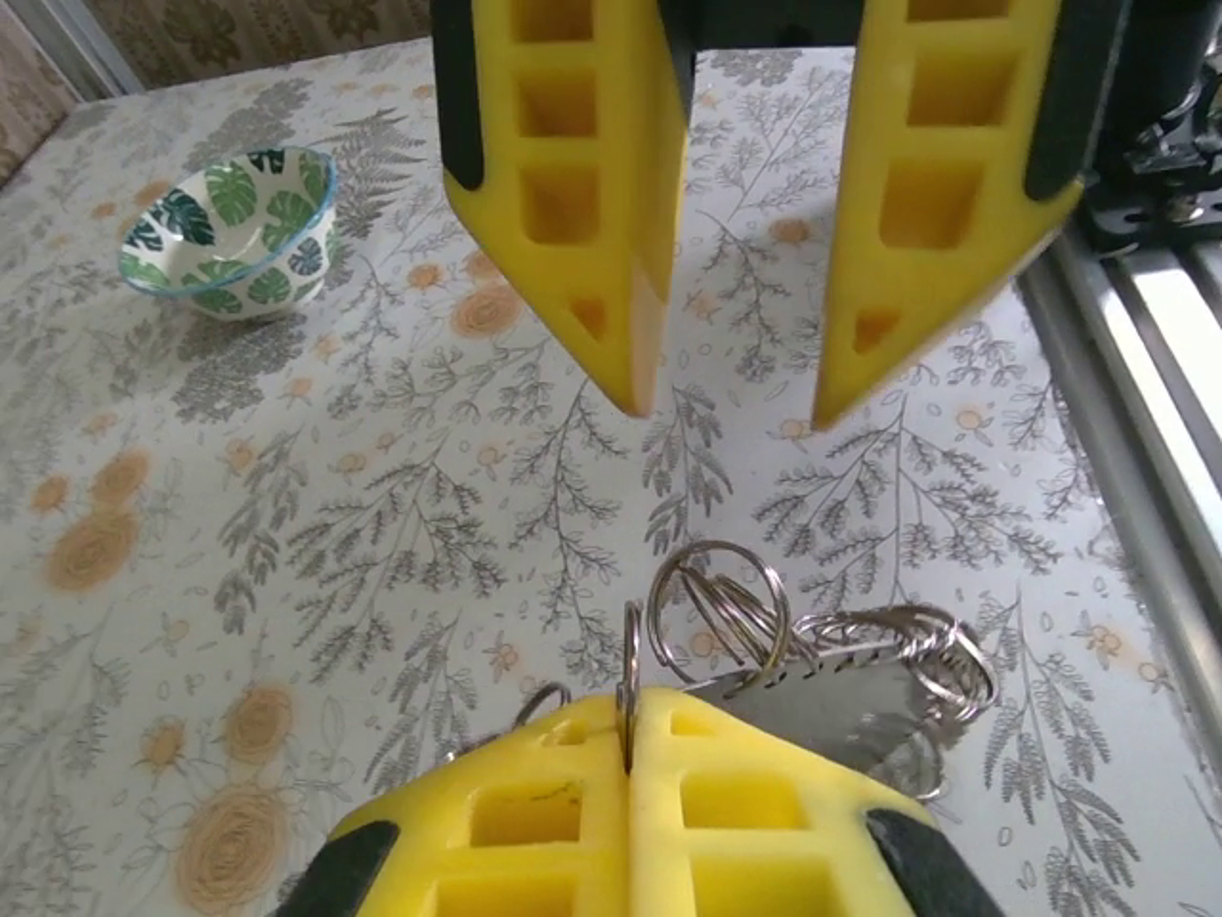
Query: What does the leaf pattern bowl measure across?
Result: approximately 11.8 cm
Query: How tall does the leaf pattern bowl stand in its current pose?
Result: approximately 5.4 cm
